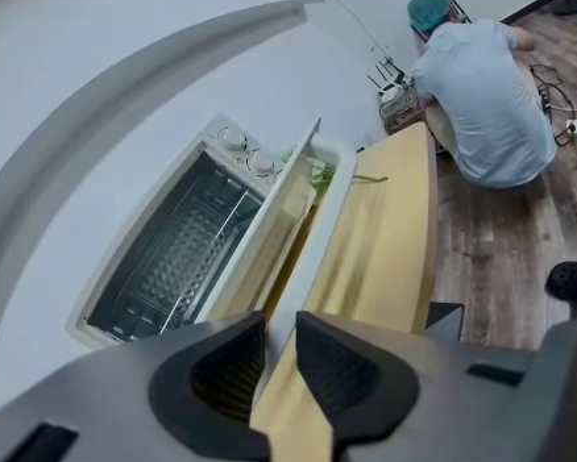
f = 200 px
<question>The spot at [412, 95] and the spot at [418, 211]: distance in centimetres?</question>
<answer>Approximately 160.6 centimetres.</answer>
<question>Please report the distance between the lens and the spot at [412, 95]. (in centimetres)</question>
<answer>Approximately 118.2 centimetres.</answer>
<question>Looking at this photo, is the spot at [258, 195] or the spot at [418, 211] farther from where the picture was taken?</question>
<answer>The spot at [258, 195].</answer>
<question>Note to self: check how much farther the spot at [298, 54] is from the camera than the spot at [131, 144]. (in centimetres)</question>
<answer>Approximately 52.3 centimetres.</answer>
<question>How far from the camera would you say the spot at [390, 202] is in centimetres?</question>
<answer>Approximately 25.8 centimetres.</answer>
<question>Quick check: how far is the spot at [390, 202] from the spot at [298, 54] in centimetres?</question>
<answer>Approximately 143.3 centimetres.</answer>
